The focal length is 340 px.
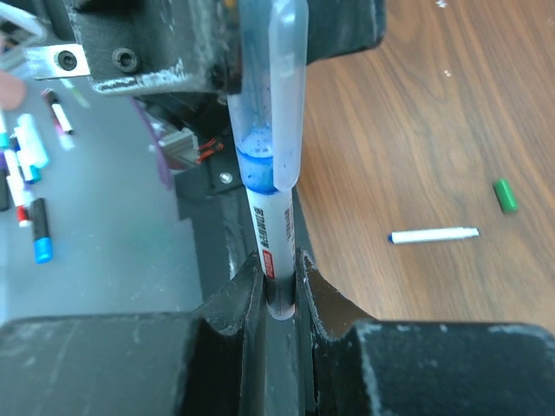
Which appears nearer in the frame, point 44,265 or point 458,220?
point 458,220

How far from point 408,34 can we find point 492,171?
0.606 ft

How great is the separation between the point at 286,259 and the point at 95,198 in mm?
493

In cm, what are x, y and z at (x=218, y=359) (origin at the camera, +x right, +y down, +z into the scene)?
(-0.9, 2.0, 4.6)

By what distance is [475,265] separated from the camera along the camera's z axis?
32.3 centimetres

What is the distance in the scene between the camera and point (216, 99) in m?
0.38

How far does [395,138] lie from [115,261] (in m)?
0.40

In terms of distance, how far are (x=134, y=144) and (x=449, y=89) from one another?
424 mm

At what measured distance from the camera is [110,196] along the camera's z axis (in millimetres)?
501

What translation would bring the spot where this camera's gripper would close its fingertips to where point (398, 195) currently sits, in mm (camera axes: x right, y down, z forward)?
(122, -37, 211)

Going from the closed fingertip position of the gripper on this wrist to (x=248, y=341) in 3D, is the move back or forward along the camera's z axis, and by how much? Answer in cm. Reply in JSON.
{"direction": "back", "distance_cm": 8.3}

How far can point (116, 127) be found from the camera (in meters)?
0.52

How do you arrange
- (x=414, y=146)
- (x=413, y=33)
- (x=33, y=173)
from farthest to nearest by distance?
1. (x=33, y=173)
2. (x=413, y=33)
3. (x=414, y=146)

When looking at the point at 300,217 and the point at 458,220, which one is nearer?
the point at 458,220

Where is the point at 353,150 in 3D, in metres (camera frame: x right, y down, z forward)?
(0.078, -0.072, 0.388)

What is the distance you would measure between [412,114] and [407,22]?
116mm

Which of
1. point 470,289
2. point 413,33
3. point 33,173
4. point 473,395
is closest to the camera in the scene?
point 473,395

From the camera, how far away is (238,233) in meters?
0.42

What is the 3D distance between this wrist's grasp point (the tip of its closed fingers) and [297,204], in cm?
25.3

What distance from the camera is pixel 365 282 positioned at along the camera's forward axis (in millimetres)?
357

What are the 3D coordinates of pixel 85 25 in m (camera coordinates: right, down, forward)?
(-0.053, -0.050, 0.089)

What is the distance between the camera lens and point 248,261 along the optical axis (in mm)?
124

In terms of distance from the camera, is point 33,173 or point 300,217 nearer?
point 300,217

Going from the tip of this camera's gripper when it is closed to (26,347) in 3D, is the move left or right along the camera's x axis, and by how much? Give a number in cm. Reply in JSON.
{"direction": "left", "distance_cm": 2.3}

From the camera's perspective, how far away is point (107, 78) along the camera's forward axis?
9.1cm

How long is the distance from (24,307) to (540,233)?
0.69 meters

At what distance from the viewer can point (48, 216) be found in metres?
0.54
